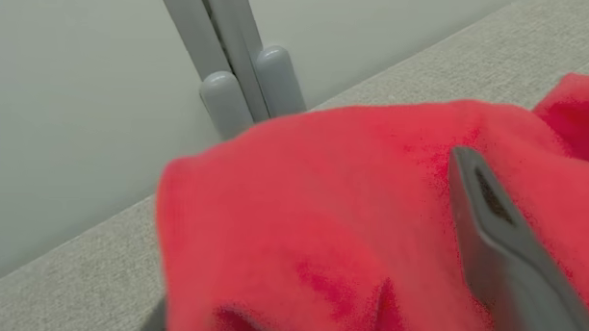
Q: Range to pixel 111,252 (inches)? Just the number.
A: 8.8
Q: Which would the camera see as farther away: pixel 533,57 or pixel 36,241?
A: pixel 36,241
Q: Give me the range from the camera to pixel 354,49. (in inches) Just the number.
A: 21.8
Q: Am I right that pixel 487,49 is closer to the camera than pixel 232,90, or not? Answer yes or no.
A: yes
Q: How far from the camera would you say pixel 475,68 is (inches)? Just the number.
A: 10.1
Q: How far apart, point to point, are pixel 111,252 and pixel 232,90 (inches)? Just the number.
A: 12.1
